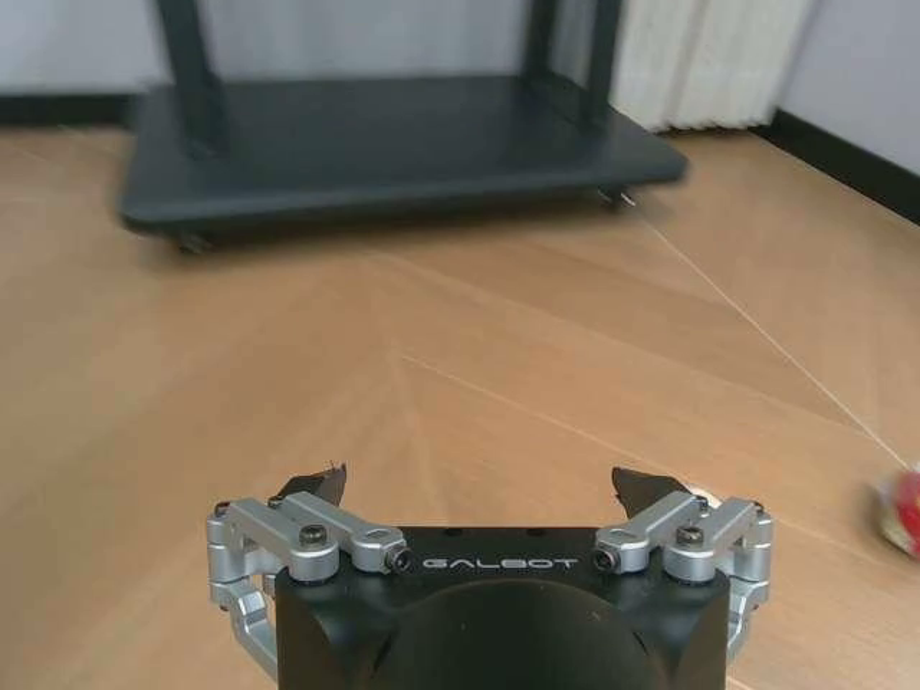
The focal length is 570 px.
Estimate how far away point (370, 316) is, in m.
0.59
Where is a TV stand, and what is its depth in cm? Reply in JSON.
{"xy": [390, 151], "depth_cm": 70.8}
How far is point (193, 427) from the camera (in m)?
0.46
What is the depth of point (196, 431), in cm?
45.9
